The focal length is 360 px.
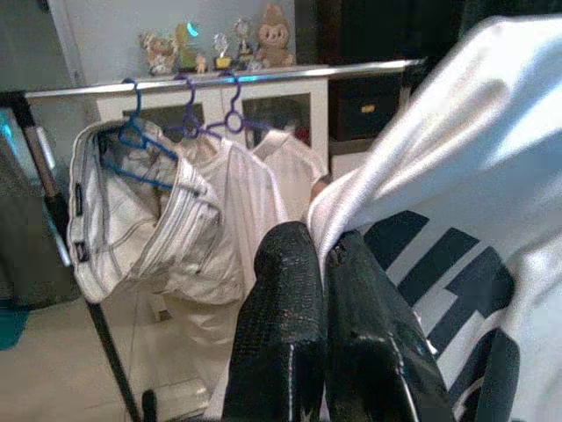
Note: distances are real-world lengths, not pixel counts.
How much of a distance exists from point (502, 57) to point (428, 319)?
0.083 m

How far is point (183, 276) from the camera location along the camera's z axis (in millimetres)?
587

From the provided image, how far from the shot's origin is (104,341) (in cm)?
73.0

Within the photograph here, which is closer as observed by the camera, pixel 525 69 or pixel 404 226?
pixel 525 69

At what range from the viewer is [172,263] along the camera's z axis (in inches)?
22.09

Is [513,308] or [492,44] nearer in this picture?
[492,44]

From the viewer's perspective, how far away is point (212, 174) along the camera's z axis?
634 millimetres

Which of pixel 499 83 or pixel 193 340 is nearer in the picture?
pixel 499 83

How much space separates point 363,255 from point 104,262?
0.659 meters

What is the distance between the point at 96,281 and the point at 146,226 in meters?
0.129

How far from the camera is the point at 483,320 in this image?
12.4 cm

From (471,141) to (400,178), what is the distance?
0.018 meters

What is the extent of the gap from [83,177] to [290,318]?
0.647 m

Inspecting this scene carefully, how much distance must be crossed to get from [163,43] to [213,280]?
105.3cm

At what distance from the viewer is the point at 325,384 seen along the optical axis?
66mm

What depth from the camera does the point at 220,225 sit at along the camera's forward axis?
60.3 cm

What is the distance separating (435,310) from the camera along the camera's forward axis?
122 mm

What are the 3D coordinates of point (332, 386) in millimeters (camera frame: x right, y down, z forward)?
(8, 32, 65)

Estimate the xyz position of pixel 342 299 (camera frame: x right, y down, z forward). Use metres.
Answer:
(0.011, 0.017, 0.067)

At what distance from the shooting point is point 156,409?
1.011 meters

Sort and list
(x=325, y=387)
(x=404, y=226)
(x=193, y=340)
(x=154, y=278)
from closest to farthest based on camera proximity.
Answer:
(x=325, y=387)
(x=404, y=226)
(x=154, y=278)
(x=193, y=340)

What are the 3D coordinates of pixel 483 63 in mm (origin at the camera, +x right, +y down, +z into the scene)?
(44, -33, 80)

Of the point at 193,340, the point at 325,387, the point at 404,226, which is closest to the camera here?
the point at 325,387
